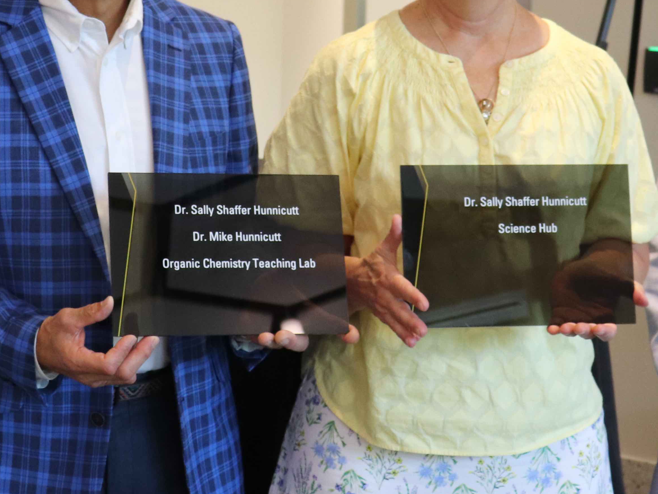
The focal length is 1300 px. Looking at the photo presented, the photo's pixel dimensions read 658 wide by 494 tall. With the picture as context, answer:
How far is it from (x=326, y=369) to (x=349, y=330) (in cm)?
19

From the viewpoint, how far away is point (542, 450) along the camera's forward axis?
1988 millimetres

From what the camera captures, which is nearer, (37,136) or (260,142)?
(37,136)

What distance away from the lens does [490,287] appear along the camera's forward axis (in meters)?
1.88

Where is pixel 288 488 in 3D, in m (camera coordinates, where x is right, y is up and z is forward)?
(-0.06, -0.38, 2.07)

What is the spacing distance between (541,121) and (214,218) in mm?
544

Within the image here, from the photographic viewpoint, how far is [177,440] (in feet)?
6.43

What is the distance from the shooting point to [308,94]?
2.01 metres

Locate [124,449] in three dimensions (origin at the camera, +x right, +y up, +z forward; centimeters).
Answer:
(-30, -29, 192)

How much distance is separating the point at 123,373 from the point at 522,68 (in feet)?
2.54

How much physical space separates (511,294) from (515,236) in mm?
82

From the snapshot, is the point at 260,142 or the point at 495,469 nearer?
the point at 495,469

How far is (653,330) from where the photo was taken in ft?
7.60

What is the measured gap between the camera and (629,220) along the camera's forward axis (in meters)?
1.91

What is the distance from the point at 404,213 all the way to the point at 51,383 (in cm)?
56

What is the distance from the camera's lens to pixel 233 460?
2.02 meters

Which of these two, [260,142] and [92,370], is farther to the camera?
[260,142]

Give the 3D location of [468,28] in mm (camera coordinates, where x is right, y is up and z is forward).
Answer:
(218, 343, 2036)

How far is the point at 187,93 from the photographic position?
1.96 meters

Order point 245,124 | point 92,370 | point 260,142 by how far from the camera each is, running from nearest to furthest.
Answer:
1. point 92,370
2. point 245,124
3. point 260,142

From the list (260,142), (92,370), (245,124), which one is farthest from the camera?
(260,142)

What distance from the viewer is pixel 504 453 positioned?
1962 mm

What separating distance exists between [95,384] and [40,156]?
0.34m
